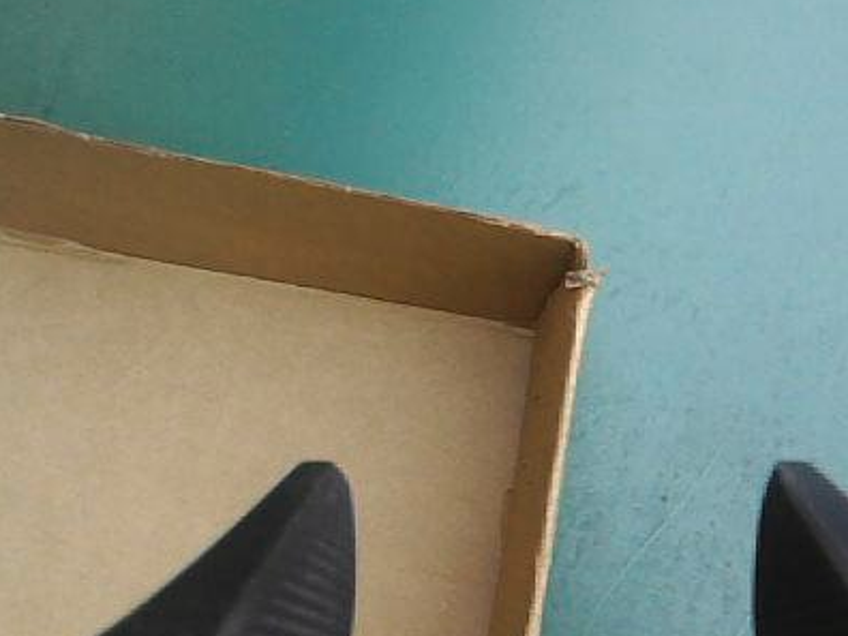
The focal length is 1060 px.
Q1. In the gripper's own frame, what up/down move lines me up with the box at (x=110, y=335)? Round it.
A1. 9 cm down.

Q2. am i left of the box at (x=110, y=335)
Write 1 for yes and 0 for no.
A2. 0

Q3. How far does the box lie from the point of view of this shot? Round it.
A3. 39 cm.

